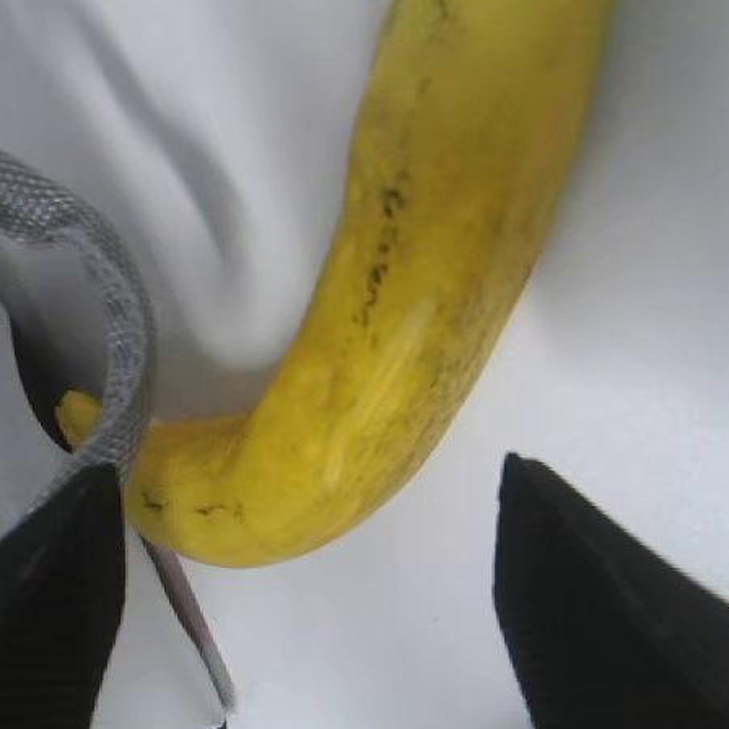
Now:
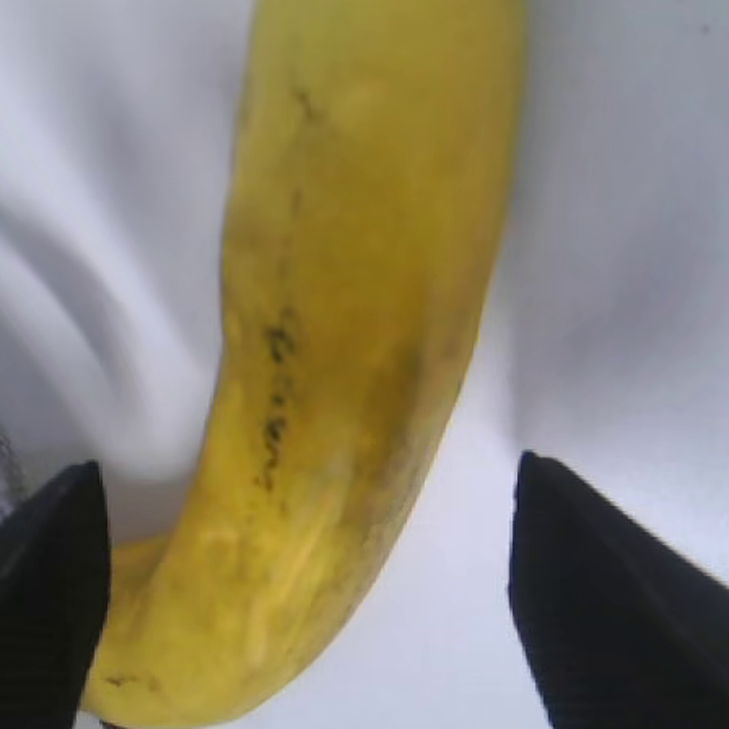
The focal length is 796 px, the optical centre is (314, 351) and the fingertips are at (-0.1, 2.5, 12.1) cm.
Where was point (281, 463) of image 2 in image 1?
[378, 301]
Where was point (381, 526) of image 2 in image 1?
[449, 375]
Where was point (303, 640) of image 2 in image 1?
[372, 470]
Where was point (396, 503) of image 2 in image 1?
[464, 359]
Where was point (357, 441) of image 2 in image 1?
[442, 284]
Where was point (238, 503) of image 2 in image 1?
[336, 340]
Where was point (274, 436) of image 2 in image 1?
[376, 280]
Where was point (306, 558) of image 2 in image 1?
[387, 388]
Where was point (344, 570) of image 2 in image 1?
[415, 406]
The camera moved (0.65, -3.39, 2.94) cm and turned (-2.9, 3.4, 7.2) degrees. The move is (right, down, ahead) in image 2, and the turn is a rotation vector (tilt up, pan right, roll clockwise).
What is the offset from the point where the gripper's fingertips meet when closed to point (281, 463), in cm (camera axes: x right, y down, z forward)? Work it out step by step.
In image 1: (378, 301)
Lens distortion: small
Corrected for the turn = (378, 301) rotated by (2.9, -3.4, -7.2) degrees = (322, 256)
Shift in y = 256 - 463 = -207 px
Pixels from centre = 256 - 351 = -95 px
Depth = (focal length * move down - pixels from centre * move ahead) / shift = (796 * (-3.39) - (-95) * 2.94) / (-207) = (-2698.44 - (-279.3)) / (-207) = -2419.14 / (-207) = 11.7 cm
Right of the camera = (x - centre x) * depth / focal length = (281 - 314) * 11.7 / 796 = -0.5 cm
Down from the camera = (y - centre y) * depth / focal length = (463 - 351) * 11.7 / 796 = 1.6 cm
Offset = (right, down, depth) - fingertips = (-0.5, 1.6, 11.7) - (-0.1, 2.5, 12.1) = (-0.4, -0.9, -0.4) cm
Between the fingers? yes
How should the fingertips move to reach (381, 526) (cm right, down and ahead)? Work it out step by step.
In image 1: (449, 375)
Lens distortion: small
Corrected for the turn = (449, 375) rotated by (2.9, -3.4, -7.2) degrees = (400, 321)
Shift in y = 321 - 526 = -205 px
Pixels from centre = 321 - 351 = -30 px
Depth = (focal length * move down - pixels from centre * move ahead) / shift = (796 * (-3.39) - (-30) * 2.94) / (-205) = (-2698.44 - (-88.2)) / (-205) = -2610.24 / (-205) = 12.7 cm
Right of the camera = (x - centre x) * depth / focal length = (381 - 314) * 12.7 / 796 = 1.1 cm
Down from the camera = (y - centre y) * depth / focal length = (526 - 351) * 12.7 / 796 = 2.8 cm
Offset = (right, down, depth) - fingertips = (1.1, 2.8, 12.7) - (-0.1, 2.5, 12.1) = (1.2, 0.3, 0.6) cm
Between the fingers? yes
